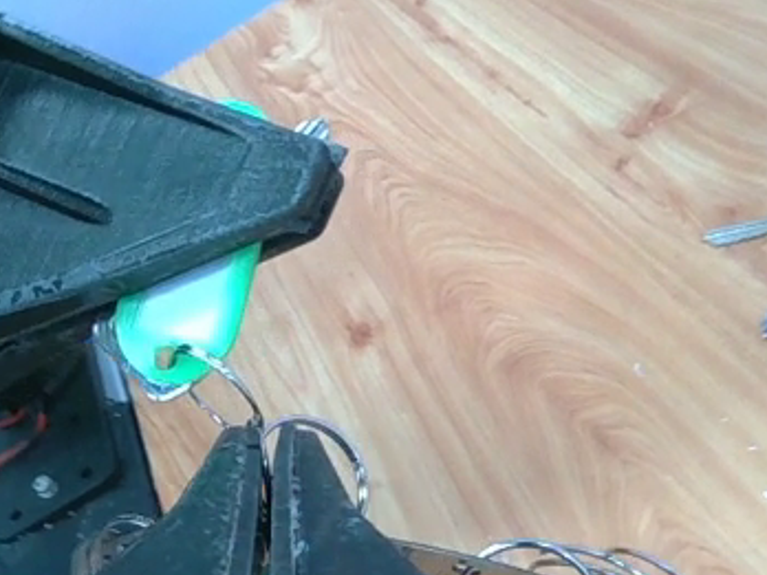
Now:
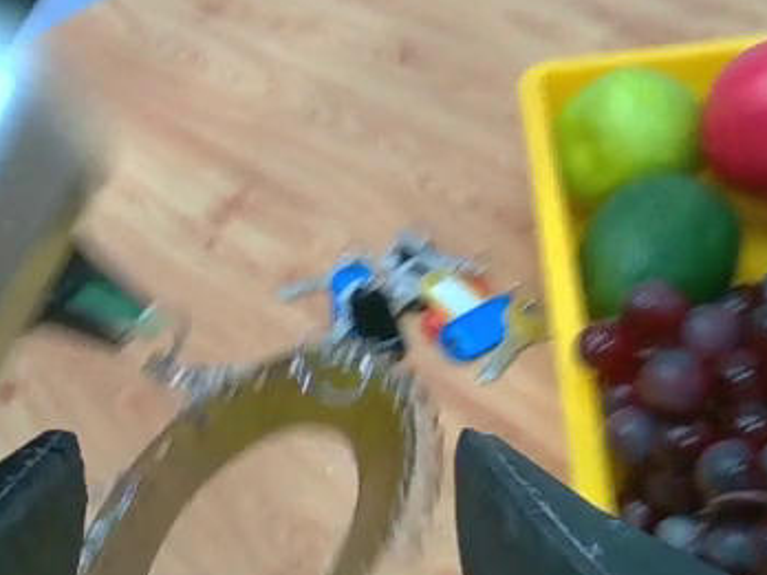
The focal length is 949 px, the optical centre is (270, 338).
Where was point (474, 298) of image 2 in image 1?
out of view
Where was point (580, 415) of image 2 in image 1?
out of view
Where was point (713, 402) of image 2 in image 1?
out of view
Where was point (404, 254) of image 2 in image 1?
out of view
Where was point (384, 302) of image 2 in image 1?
out of view
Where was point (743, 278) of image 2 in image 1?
out of view
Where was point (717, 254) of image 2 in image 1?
out of view
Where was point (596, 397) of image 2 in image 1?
out of view
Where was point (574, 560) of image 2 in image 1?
on the gripper
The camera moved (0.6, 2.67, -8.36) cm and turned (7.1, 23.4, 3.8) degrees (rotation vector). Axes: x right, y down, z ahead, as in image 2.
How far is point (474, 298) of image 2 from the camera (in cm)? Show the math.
Same point in image 1: out of view, so can't triangulate
Estimated depth ≈ 46.5 cm
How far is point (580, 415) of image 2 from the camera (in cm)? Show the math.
Same point in image 1: out of view, so can't triangulate
Estimated depth ≈ 33.7 cm
